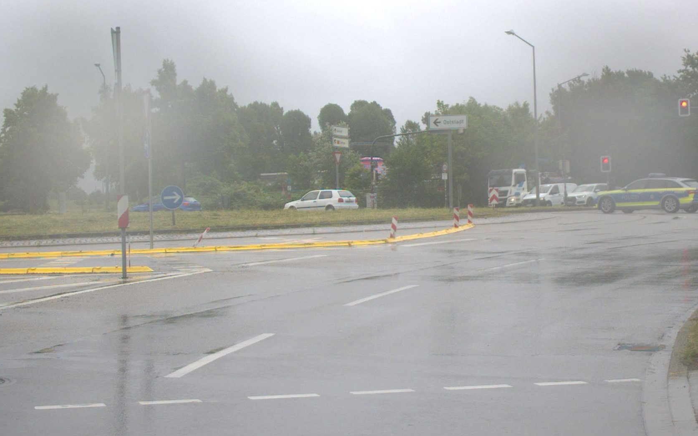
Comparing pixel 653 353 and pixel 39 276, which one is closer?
pixel 653 353

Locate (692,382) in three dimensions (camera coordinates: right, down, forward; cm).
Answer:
(258, 123, 1071)

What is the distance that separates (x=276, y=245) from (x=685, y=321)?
48.7 feet

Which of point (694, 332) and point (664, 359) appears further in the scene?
point (694, 332)

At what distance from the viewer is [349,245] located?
96.4 feet

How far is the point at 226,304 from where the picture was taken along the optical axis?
21.4 meters

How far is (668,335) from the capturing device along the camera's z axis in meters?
13.9

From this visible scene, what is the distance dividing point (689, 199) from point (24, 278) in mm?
39984

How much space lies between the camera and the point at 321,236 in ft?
107

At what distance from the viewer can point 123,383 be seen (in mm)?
21359

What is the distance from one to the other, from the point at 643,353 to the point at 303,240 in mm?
19031

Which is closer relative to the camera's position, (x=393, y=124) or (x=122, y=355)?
(x=122, y=355)

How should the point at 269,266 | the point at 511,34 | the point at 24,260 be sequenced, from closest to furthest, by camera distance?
the point at 269,266
the point at 24,260
the point at 511,34

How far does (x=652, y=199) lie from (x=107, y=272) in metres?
39.1

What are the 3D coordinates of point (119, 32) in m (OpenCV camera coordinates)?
(-3.41, -2.73, 21.26)

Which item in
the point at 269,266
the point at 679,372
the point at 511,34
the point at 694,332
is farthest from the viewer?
the point at 511,34

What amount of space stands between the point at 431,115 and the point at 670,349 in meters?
33.2

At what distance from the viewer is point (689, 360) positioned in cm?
1146

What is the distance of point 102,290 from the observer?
1910cm

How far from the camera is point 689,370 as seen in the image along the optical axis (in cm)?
1120

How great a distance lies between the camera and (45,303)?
17.4 m

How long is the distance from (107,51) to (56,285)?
350cm

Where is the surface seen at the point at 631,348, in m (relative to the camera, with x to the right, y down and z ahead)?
(2.58, 1.18, 13.01)
